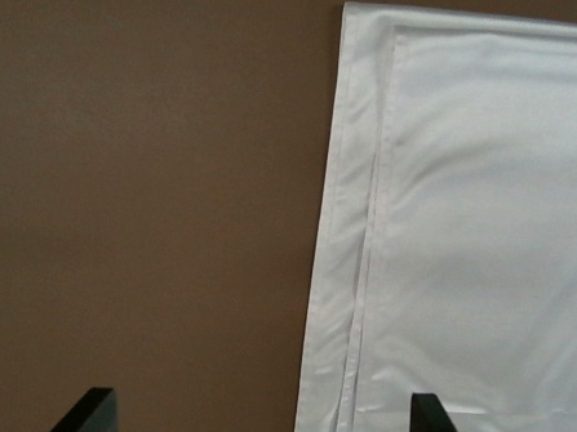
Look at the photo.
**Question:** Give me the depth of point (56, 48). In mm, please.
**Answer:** approx. 419mm

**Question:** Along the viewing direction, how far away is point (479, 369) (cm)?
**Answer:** approx. 47.3cm

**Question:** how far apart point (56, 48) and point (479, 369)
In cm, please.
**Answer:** approx. 47.7cm

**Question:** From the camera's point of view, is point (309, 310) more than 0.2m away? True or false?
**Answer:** true

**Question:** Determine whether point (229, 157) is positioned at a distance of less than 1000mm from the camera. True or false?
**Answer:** true

